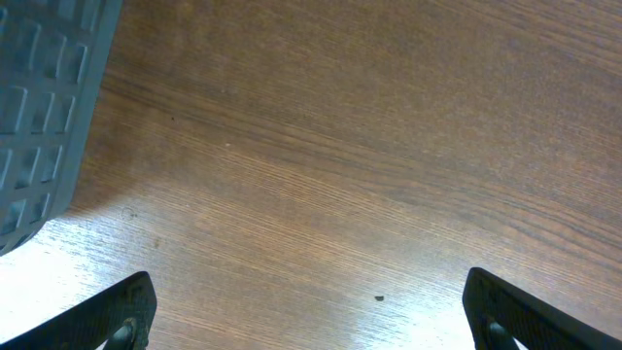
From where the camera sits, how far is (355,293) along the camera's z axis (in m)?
0.293

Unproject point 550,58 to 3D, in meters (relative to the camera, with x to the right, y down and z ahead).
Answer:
(0.213, -0.104, 0.279)

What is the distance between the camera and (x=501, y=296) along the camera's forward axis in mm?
78

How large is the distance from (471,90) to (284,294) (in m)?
0.250

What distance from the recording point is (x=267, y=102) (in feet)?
0.900

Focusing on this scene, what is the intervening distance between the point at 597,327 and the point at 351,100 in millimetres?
324

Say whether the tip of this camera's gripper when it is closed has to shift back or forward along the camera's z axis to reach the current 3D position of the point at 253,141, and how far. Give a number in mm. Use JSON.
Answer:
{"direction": "forward", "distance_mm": 182}

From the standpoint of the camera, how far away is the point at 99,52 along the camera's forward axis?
9.70 inches

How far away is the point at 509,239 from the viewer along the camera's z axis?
0.293 m

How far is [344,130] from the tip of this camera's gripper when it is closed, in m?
0.200

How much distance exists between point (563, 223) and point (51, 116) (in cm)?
42.7

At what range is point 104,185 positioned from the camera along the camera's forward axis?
0.276 metres

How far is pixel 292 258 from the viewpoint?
28.8 cm

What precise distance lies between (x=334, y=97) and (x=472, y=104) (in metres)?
0.124

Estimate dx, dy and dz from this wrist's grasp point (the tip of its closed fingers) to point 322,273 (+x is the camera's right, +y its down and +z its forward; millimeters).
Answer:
(10, 56, 195)

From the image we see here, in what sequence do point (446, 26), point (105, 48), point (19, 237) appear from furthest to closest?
point (446, 26) > point (105, 48) > point (19, 237)

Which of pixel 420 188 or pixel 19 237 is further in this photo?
pixel 420 188

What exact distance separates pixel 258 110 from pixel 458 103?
0.177m

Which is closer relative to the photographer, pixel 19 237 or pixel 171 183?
pixel 19 237

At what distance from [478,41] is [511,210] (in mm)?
156

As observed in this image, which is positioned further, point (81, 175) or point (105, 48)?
point (81, 175)

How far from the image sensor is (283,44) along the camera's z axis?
270 millimetres

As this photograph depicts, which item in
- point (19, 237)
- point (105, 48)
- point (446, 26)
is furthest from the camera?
point (446, 26)

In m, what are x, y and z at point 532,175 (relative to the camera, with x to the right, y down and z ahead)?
(0.203, 0.000, 0.288)

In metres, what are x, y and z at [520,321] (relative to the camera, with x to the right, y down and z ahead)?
(0.047, 0.033, 0.071)

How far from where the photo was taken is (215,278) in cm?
28.8

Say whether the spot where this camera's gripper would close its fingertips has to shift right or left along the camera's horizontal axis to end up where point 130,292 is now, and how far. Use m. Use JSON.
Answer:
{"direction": "left", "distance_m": 0.047}
